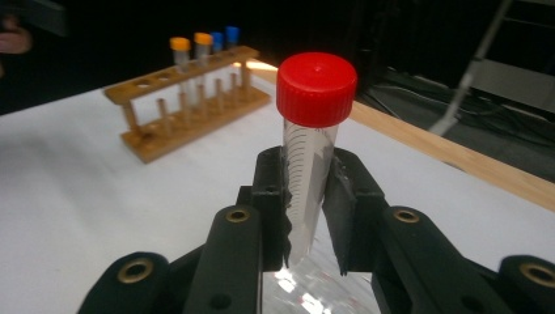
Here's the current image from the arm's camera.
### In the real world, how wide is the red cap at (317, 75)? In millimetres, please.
16 millimetres

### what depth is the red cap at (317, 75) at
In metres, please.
0.058 metres

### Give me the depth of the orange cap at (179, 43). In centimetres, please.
37.5 centimetres

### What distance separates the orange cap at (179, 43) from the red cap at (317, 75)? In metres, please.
0.369 metres

